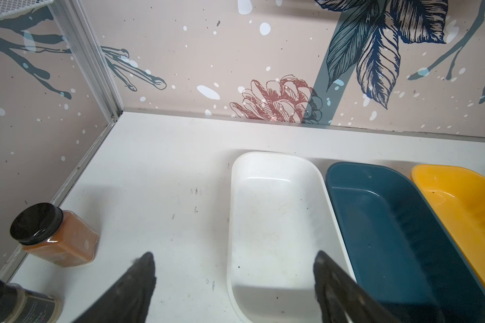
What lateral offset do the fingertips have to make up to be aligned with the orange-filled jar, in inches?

8.3 inches to the left

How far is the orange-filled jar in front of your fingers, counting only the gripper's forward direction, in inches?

About 3.6 inches

